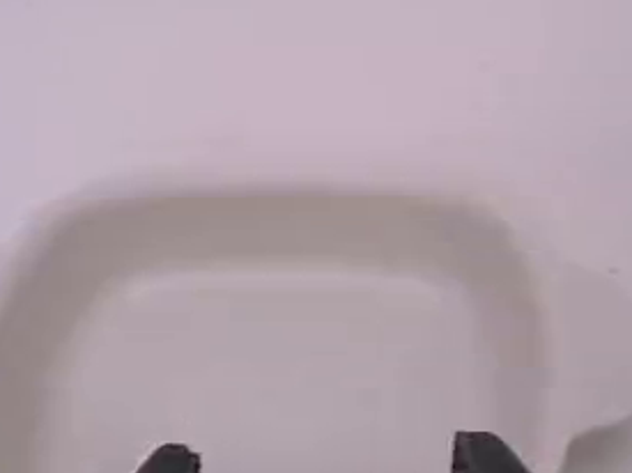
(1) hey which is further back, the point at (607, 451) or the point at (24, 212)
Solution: the point at (24, 212)
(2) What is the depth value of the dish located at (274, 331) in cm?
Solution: 34.2 cm
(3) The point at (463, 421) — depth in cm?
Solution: 30.7 cm
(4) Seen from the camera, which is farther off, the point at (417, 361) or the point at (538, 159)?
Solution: the point at (538, 159)
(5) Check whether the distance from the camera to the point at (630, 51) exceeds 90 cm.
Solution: no
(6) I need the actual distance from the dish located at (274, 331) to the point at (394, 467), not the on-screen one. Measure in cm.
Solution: 7.0 cm
